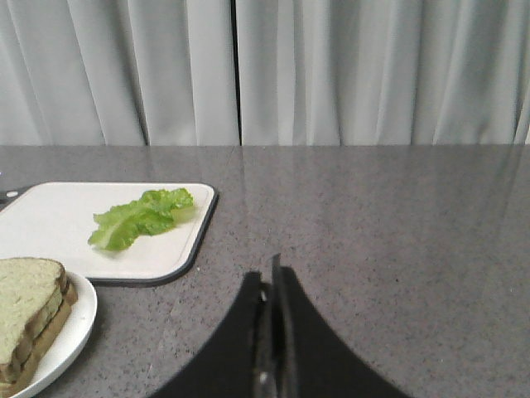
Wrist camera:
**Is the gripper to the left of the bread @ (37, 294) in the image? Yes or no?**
no

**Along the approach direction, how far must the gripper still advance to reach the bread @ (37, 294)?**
Something like 0.228 m.

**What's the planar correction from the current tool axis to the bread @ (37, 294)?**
It's 0.216 m left and 0.157 m down.

